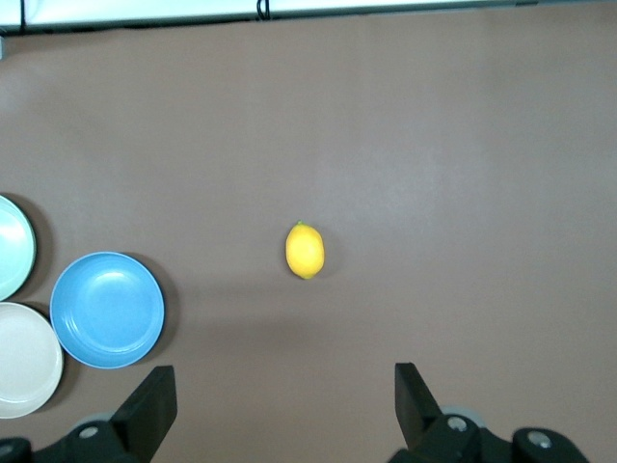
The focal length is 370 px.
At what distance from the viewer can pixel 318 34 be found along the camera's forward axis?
2.052 feet

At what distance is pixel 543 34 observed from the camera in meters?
0.605

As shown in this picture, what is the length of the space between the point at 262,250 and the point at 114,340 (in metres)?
0.301

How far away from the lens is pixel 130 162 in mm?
646

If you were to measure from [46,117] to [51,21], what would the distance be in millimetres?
164

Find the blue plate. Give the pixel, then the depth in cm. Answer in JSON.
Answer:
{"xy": [107, 310], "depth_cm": 64.1}

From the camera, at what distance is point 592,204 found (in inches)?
23.74

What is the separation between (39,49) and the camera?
653 millimetres

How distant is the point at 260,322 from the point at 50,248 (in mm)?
396

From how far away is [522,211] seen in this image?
0.609 m

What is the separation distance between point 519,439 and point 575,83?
69.7cm

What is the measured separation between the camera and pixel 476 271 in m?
0.615

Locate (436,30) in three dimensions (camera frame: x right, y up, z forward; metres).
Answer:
(0.208, 0.337, 0.614)

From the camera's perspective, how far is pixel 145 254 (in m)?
0.646

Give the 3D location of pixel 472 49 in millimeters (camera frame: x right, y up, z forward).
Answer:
(268, 303, 611)
